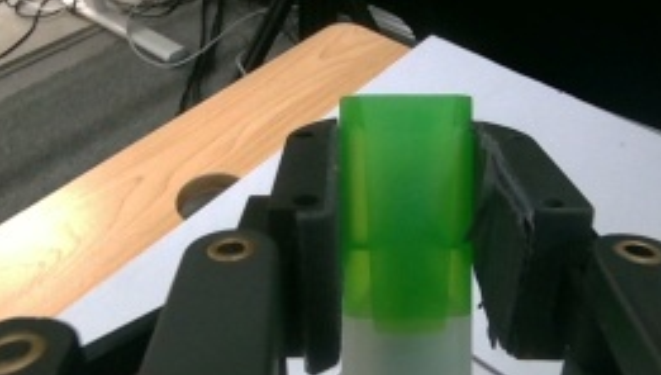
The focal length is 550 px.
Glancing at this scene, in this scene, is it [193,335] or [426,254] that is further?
[426,254]

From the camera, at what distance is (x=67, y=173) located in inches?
48.84

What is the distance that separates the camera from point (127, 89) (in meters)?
1.47

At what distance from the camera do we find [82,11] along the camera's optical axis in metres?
1.66

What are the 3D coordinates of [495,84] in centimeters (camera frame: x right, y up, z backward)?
(13.4, 8.3, -44.3)

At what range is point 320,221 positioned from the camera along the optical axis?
77 millimetres

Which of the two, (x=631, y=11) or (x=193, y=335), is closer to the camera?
(x=193, y=335)

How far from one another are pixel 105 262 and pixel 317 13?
1.00m

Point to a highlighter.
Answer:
(403, 297)

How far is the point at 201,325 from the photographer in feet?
0.21

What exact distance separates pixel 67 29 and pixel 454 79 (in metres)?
1.52

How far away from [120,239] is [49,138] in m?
1.11

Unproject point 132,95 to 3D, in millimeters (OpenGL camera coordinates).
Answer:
(-499, 233, -1449)

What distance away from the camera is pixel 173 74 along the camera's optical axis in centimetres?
152.3

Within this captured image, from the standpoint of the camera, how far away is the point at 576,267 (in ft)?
0.25

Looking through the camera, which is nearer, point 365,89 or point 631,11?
point 365,89

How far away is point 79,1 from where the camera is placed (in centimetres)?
167.7

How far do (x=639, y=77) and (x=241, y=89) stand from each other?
566mm
